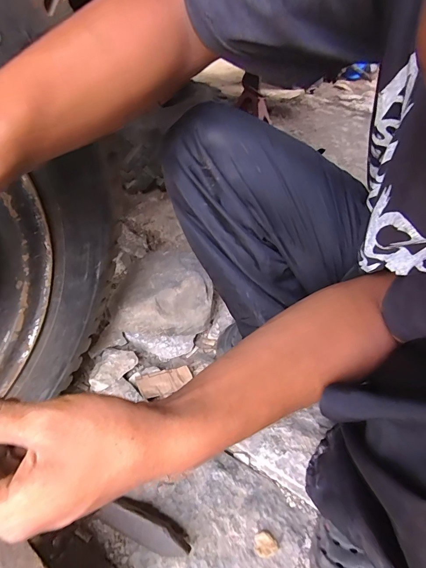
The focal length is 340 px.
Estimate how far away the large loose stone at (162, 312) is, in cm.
71.0
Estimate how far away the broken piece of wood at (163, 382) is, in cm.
62.6
